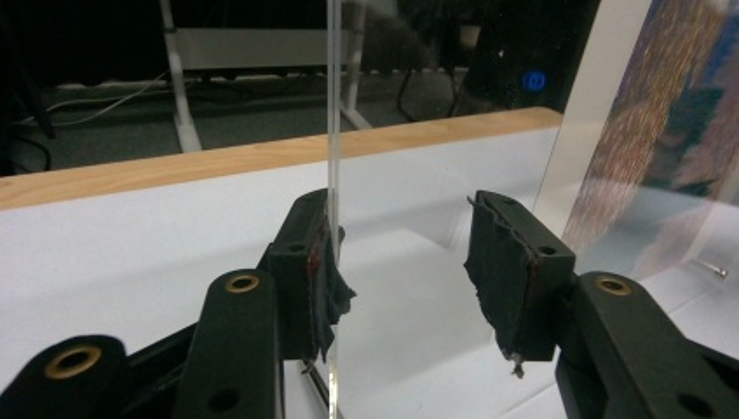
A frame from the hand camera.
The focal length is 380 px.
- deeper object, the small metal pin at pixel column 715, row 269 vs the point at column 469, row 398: The small metal pin at pixel column 715, row 269.
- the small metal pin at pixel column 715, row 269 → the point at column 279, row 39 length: 171 cm.
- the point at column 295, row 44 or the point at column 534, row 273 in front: The point at column 534, row 273.
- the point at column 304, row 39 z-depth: 172 cm.
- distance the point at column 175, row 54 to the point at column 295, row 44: 53 cm.
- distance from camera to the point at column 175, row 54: 139 cm.
